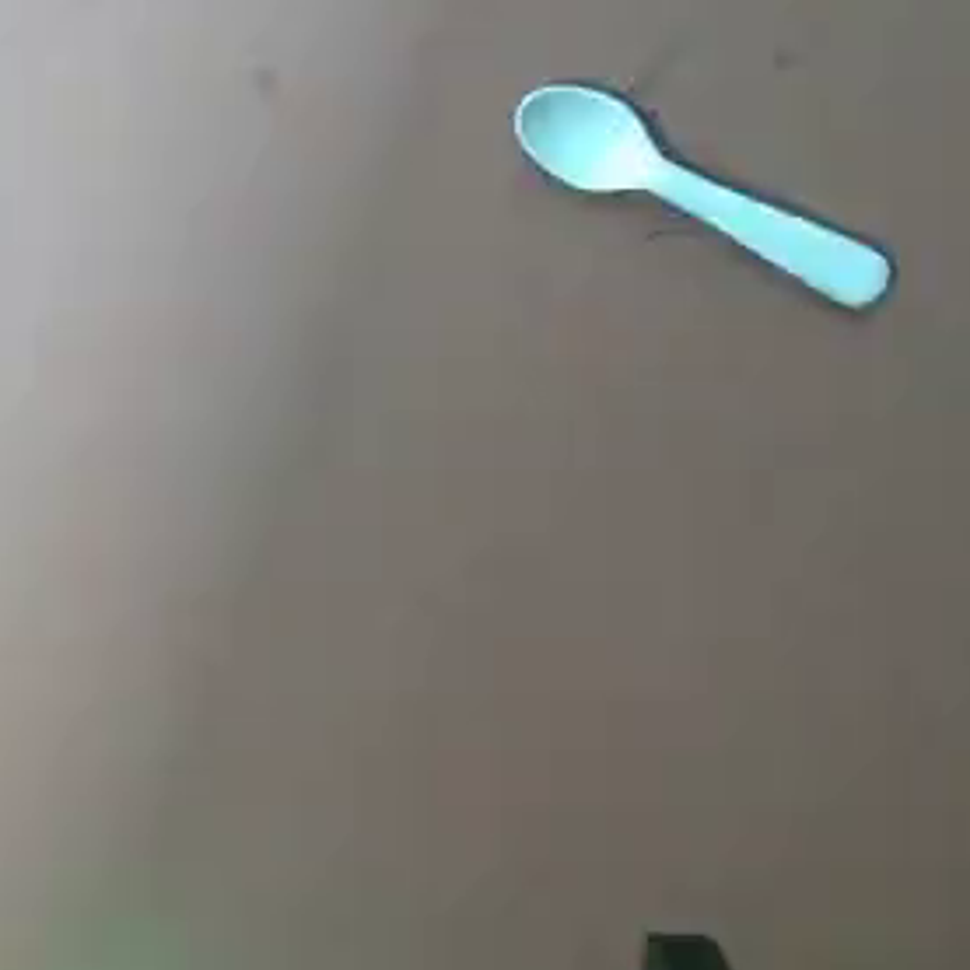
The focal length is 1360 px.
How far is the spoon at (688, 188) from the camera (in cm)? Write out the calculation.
Actual span ≈ 15.8 cm
Edge pixels: (518, 103), (887, 288)
Span in the image = √((887 - 518)² + (288 - 103)²) = 413 px
Depth = focal length · actual span / span in the image = 1360 · 15.8 / 413 = 52.0 cm
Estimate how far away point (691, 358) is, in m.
0.522
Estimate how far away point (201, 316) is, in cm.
51.5
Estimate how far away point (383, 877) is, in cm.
62.3
